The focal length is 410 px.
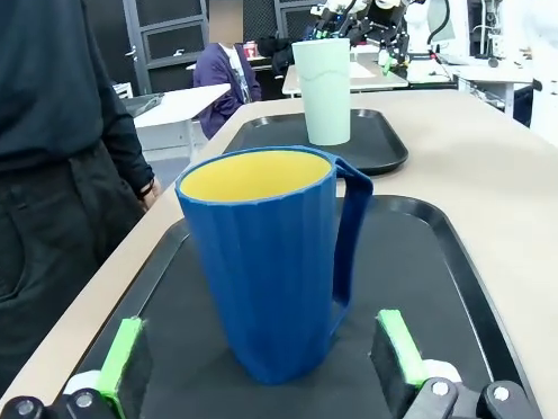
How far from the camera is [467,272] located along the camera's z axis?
27.3 cm

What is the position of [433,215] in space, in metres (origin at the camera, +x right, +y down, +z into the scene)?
(0.144, 0.006, 0.362)

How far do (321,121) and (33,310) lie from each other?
47.0 cm

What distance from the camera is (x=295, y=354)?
207 millimetres

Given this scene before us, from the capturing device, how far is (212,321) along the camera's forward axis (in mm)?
270

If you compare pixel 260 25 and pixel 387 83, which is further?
pixel 260 25

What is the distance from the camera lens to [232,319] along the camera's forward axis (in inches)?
7.87

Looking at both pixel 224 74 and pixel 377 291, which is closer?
pixel 377 291

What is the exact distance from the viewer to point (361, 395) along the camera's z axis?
201mm

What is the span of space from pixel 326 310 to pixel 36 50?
1.359 feet

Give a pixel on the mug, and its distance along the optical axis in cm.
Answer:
(267, 264), 17.4 cm

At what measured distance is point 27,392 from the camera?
0.699ft

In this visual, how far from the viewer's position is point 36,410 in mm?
81

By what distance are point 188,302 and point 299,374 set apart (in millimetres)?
110

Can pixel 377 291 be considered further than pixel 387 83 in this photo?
No

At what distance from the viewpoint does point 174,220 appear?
16.88 inches

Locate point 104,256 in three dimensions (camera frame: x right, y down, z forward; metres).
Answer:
(-0.239, 0.064, 0.520)

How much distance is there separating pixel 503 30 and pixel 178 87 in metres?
3.838
